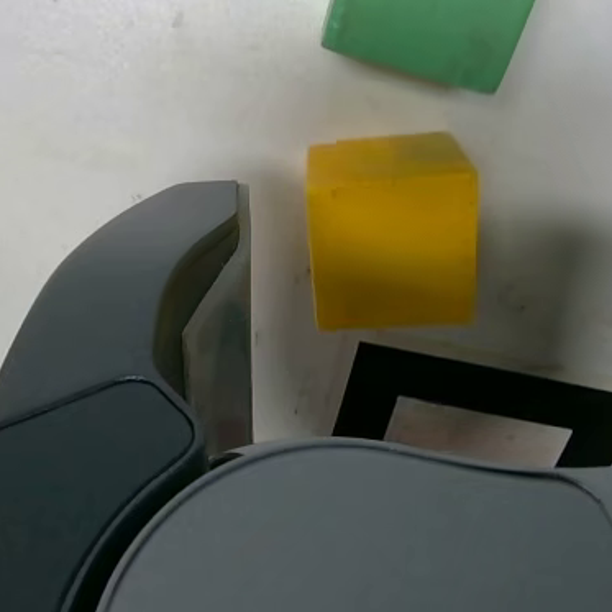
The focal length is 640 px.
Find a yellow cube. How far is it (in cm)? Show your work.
Position in the image: (392, 202)
Opposite edges: (308, 234), (476, 227)
Apparent size = sqrt((476 - 308)^2 + (234 - 227)^2) = 168 px
Physical size: about 3.7 cm
Depth = focal length * physical size / apparent size = 640 * 3.7 / 168 = 14.1 cm
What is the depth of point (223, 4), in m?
0.171
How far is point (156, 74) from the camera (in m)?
0.181
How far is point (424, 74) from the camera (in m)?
0.139
